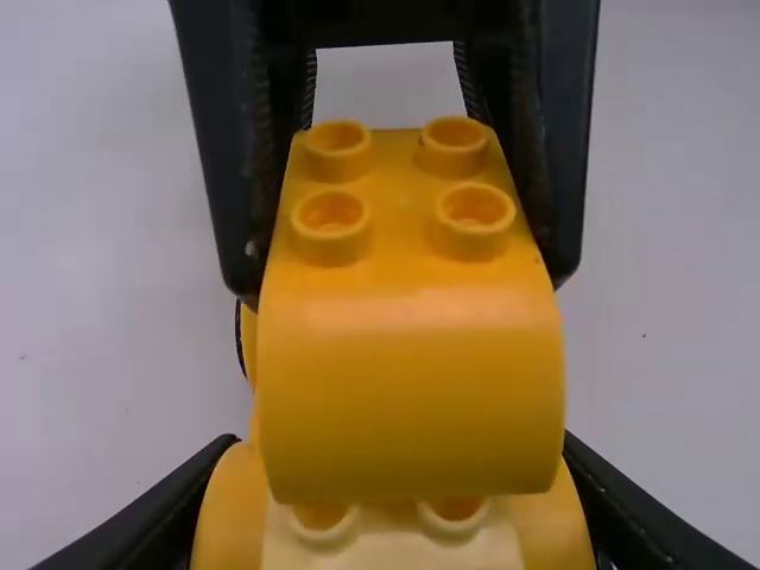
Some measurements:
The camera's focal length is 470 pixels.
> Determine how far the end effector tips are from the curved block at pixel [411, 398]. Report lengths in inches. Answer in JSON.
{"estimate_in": 2.0}
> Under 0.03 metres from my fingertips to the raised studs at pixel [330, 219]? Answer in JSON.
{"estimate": false}
